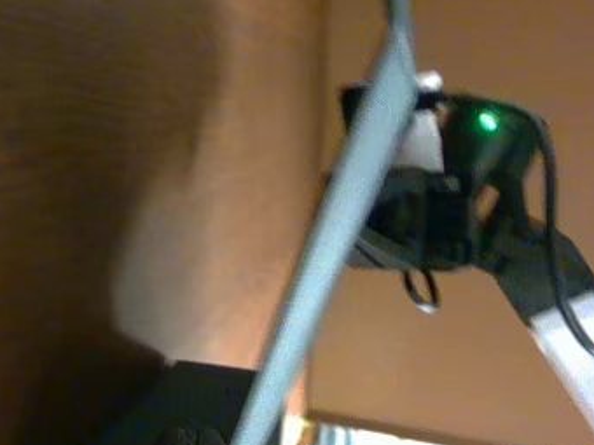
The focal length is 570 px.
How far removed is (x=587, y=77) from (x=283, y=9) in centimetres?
48.4

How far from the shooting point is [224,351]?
48.4cm

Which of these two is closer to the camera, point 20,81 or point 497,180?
point 20,81

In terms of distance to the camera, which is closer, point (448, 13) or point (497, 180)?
point (497, 180)

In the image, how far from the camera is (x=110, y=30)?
26.7cm

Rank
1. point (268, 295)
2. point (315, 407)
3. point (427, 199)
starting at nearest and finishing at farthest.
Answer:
1. point (427, 199)
2. point (268, 295)
3. point (315, 407)

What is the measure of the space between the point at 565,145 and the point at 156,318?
73.4 cm

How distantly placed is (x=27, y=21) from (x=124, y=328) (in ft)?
0.539

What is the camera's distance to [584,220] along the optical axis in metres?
0.898

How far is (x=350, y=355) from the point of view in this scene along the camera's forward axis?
1.012 m

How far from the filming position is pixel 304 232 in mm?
839

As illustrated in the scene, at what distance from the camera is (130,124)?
292mm

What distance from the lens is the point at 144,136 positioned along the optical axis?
307 mm

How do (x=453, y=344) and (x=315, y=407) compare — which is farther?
(x=315, y=407)

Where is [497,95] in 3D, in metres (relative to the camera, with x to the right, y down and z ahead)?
(0.280, -0.182, 0.890)

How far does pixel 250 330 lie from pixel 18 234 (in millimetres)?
384

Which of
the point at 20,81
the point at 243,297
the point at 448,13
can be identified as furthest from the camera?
the point at 448,13

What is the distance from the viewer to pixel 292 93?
68.5 centimetres

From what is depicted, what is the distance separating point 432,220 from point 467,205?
24 millimetres

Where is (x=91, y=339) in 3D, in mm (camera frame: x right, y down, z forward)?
(-101, 58, 264)

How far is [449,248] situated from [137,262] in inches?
7.94

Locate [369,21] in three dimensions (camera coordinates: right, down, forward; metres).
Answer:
(0.104, -0.303, 0.910)

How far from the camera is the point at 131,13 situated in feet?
0.941
